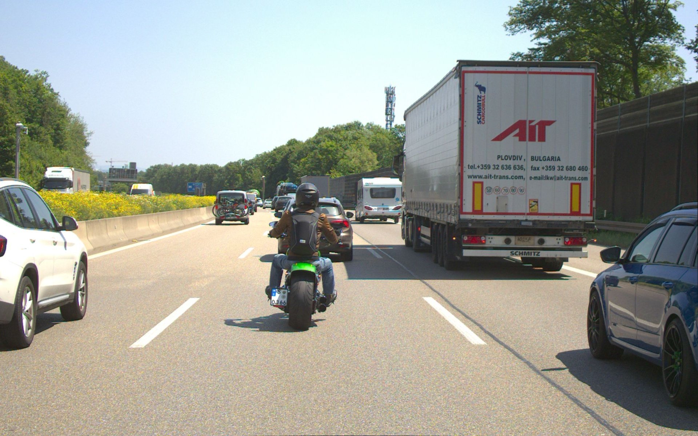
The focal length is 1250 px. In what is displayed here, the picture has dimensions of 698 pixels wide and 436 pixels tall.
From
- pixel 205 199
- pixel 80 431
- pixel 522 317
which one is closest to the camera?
pixel 80 431

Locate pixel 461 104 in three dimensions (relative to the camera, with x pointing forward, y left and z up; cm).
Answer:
(2463, -227, 215)

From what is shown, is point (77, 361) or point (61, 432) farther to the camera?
point (77, 361)

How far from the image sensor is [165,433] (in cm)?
794

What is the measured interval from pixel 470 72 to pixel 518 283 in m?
3.90

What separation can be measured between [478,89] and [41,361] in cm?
1276

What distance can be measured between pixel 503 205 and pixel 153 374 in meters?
12.9

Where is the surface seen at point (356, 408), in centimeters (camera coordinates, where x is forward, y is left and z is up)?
(897, -7, -139)

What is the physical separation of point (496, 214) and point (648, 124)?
2343 cm

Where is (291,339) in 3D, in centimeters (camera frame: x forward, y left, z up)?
(1319, 59, -132)

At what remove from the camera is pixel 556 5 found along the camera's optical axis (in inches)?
2989

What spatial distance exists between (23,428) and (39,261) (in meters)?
4.41

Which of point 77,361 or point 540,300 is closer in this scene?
point 77,361

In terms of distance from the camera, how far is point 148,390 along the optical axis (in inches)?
381

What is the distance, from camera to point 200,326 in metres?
14.6

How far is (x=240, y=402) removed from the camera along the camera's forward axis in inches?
365

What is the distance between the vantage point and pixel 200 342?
41.7ft

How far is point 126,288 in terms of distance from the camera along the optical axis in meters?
20.3

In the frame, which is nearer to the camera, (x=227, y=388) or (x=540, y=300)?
(x=227, y=388)

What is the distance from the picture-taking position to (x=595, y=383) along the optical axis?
10.2 m

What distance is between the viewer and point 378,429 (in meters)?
8.26

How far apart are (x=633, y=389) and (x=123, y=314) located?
7854mm

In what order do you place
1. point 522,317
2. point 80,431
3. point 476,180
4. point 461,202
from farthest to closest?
point 461,202 → point 476,180 → point 522,317 → point 80,431
